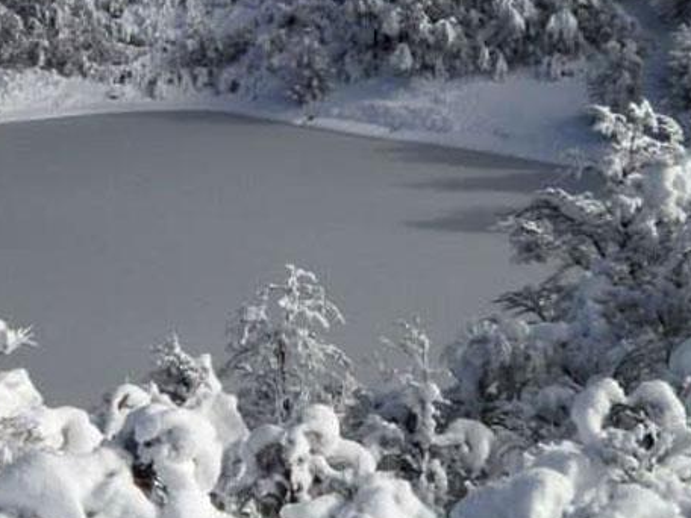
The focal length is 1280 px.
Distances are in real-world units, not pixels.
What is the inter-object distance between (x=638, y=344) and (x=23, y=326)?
26.8ft

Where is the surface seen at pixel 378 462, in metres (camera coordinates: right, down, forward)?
(0.22, 1.38, 8.61)

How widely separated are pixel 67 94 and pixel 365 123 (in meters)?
7.22

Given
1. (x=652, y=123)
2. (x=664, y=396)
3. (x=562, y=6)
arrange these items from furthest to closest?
1. (x=562, y=6)
2. (x=652, y=123)
3. (x=664, y=396)

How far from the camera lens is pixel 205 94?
29984mm

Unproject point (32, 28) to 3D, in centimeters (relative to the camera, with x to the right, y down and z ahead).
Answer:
(-753, -555, 3068)

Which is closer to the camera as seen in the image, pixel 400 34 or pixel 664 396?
pixel 664 396

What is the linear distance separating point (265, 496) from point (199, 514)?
109cm

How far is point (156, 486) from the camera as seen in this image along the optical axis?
648cm

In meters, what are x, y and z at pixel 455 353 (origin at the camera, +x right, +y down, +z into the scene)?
(0.88, 0.76, 10.29)

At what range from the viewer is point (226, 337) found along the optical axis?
43.9 feet

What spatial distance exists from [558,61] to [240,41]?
25.6 feet

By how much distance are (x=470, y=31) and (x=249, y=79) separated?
5210mm

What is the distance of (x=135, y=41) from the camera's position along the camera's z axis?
1251 inches

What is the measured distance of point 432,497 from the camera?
804 centimetres

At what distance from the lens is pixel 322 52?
29.5 metres

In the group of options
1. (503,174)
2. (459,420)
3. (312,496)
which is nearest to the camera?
(312,496)

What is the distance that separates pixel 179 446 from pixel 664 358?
12.9ft

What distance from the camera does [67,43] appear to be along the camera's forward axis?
30.3 m

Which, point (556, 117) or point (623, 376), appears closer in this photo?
point (623, 376)

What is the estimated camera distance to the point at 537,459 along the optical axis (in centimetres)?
503

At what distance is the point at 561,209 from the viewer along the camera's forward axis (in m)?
10.6
